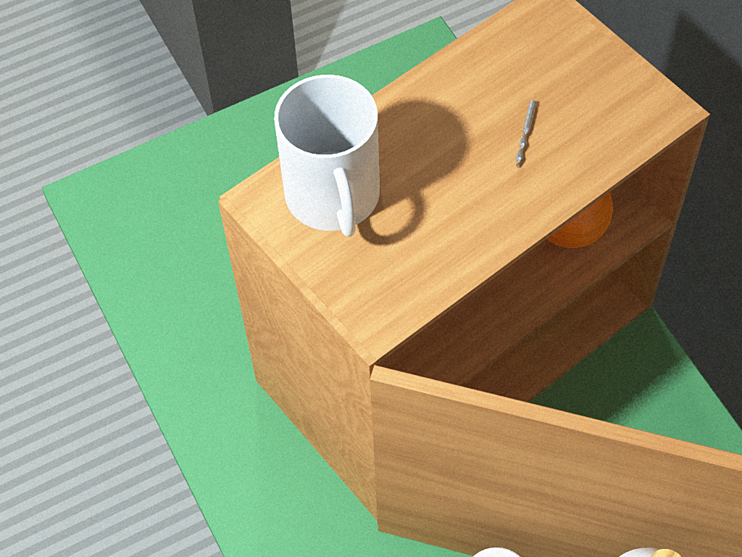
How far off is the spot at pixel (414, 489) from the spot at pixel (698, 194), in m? ~0.66 metres
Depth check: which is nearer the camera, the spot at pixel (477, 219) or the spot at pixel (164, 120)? the spot at pixel (477, 219)
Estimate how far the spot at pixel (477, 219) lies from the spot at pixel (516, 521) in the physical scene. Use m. ~0.31 metres
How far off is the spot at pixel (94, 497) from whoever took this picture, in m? ~2.31 metres
